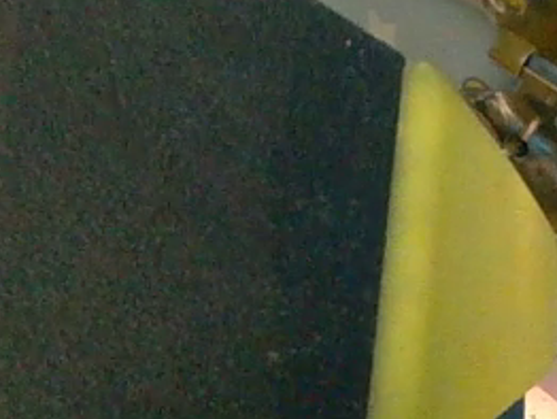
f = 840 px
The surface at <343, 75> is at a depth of 64 mm.
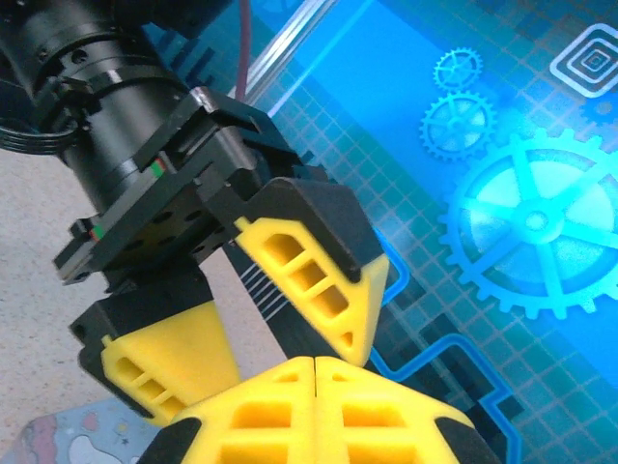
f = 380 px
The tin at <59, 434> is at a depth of 296 mm.
